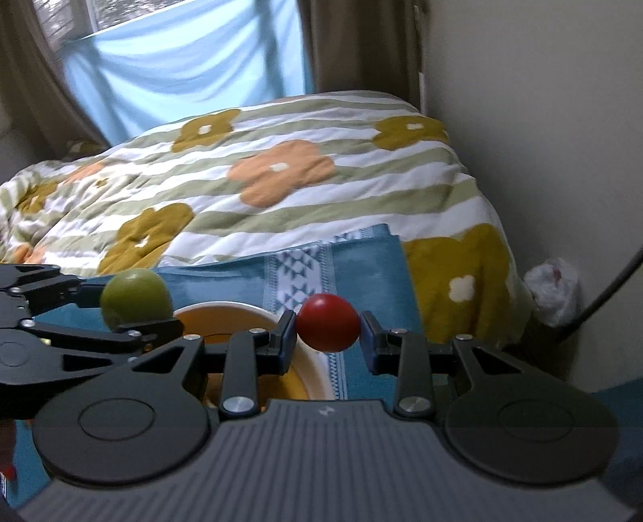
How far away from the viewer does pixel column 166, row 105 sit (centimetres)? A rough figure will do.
127 centimetres.
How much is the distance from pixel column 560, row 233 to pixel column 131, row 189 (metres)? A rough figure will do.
1.24 metres.
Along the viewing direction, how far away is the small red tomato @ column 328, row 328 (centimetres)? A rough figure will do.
13 centimetres.
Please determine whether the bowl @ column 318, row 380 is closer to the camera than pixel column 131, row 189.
Yes.
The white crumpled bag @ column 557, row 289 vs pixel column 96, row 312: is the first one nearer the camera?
No.
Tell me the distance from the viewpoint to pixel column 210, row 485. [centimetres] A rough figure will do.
3 centimetres.
